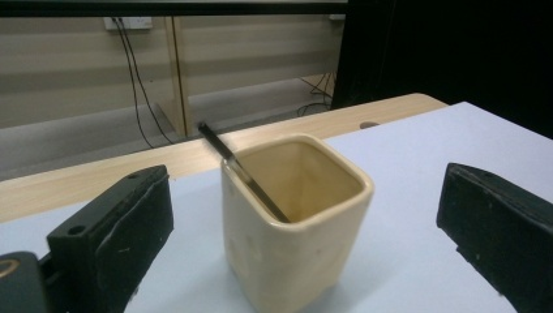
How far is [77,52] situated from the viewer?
41.30 inches

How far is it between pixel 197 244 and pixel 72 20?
44.50 inches

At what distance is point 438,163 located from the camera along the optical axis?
0.400 metres

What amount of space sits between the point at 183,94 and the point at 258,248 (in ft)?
4.442

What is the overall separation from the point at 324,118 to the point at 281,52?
1.182 metres

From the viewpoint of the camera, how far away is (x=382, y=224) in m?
0.298

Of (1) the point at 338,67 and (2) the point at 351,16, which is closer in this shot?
(2) the point at 351,16

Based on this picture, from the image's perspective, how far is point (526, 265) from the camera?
0.205 ft

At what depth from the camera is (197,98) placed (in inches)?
60.13

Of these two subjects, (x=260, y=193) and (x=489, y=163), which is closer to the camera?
(x=260, y=193)

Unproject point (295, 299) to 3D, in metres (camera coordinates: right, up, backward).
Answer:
(0.013, -0.101, -0.199)

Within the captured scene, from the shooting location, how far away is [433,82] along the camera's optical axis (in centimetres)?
120.0

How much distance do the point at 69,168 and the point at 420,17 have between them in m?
1.331

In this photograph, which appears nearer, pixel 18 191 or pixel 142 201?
pixel 142 201

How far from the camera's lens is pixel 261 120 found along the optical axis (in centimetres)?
179.3

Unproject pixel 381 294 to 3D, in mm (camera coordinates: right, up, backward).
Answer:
(88, -116, -237)

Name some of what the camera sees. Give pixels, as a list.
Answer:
- cup (294, 221)

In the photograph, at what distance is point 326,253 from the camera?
182mm
